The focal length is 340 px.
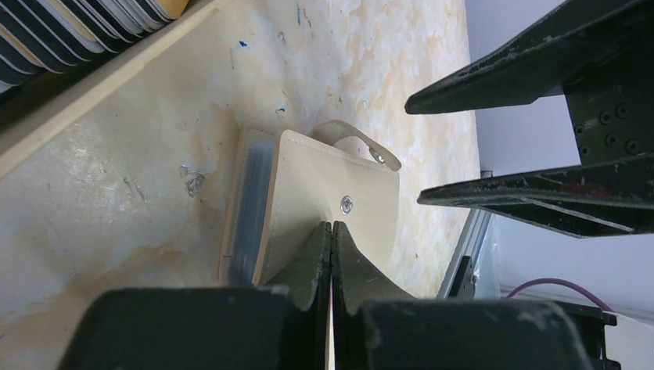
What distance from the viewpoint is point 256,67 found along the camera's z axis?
150mm

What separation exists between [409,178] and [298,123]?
156mm

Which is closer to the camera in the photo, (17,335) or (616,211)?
(17,335)

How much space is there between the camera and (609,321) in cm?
30.9

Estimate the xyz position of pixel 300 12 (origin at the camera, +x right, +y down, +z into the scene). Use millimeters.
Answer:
(-14, -89, 174)

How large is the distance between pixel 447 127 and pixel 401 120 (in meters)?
0.129

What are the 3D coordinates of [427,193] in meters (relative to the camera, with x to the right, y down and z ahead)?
(0.042, 0.004, 0.142)

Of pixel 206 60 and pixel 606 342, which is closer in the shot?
pixel 206 60

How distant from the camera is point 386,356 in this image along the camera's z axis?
3.0 cm

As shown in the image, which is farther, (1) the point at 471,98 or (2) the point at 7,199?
(1) the point at 471,98

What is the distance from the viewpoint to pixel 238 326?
0.101ft

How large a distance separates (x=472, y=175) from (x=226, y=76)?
1.467ft

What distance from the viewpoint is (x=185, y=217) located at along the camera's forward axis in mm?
125

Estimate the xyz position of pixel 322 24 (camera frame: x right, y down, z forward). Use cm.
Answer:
(-0.2, -9.0, 18.9)

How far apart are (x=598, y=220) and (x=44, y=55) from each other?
0.182 m

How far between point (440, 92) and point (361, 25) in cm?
10.8

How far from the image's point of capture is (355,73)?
0.721 ft

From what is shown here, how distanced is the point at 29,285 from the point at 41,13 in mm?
67

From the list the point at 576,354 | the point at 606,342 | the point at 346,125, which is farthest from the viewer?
the point at 606,342

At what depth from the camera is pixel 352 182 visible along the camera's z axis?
0.166 metres

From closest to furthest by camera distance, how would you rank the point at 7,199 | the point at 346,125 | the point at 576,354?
the point at 576,354 → the point at 7,199 → the point at 346,125

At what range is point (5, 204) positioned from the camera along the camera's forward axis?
3.32 inches

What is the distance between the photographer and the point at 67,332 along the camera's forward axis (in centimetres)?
9.6
